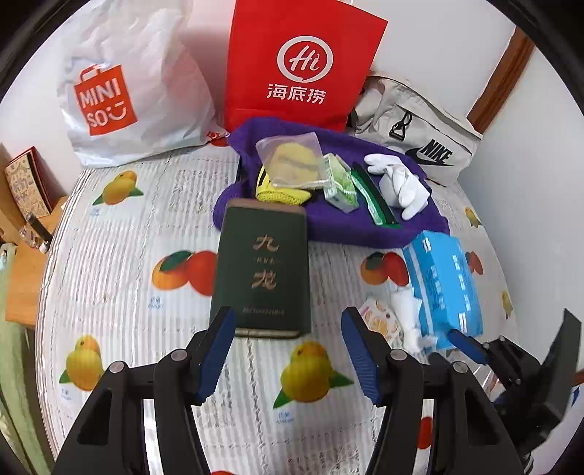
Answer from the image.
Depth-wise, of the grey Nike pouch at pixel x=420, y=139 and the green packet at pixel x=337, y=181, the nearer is the green packet.
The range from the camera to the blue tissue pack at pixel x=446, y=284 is 226 mm.
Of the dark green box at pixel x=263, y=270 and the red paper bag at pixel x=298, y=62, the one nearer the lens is the dark green box.
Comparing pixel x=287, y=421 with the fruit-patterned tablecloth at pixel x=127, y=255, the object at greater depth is the fruit-patterned tablecloth at pixel x=127, y=255.
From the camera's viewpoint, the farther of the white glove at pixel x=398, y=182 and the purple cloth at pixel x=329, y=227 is the white glove.
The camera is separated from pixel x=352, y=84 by 289 mm.
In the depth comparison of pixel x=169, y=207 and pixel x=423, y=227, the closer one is pixel x=169, y=207.
